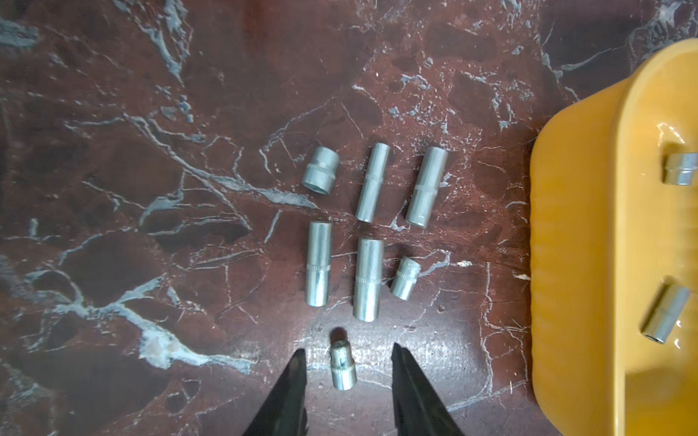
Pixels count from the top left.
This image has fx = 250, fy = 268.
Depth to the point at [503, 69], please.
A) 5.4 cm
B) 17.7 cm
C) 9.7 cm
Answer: B) 17.7 cm
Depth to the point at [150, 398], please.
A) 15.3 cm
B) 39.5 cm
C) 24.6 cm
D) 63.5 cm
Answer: A) 15.3 cm
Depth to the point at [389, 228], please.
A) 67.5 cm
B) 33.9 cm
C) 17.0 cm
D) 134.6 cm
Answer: C) 17.0 cm
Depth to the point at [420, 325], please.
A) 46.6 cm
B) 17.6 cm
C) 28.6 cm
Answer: B) 17.6 cm
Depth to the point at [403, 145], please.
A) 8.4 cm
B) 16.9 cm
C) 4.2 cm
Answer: B) 16.9 cm
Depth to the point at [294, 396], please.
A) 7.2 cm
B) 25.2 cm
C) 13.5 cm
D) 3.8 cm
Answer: A) 7.2 cm
